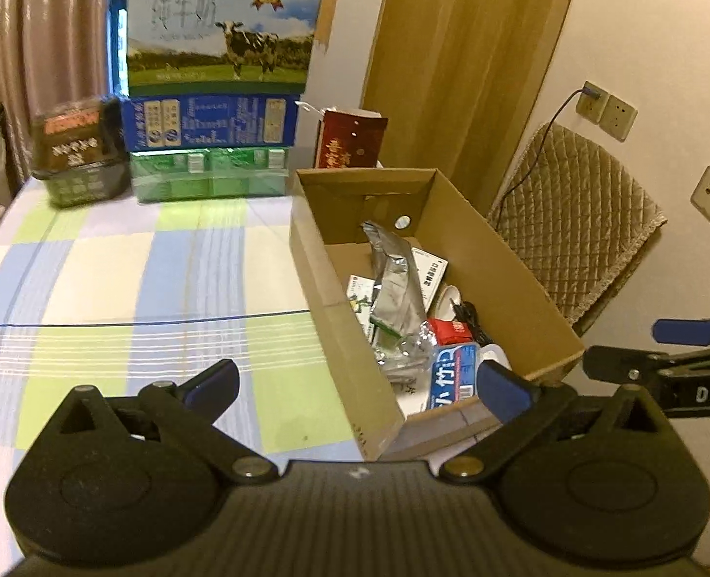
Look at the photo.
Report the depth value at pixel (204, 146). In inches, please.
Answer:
roughly 19.9 in
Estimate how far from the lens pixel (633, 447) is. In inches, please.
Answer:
roughly 2.2 in
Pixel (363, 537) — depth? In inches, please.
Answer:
roughly 1.8 in
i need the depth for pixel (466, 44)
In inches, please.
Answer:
roughly 23.8 in
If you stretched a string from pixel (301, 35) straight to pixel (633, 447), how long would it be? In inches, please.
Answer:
roughly 20.8 in
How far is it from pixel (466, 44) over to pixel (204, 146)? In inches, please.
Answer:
roughly 21.6 in
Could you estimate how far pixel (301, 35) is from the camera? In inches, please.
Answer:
roughly 15.8 in
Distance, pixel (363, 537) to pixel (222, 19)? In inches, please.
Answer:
roughly 21.3 in
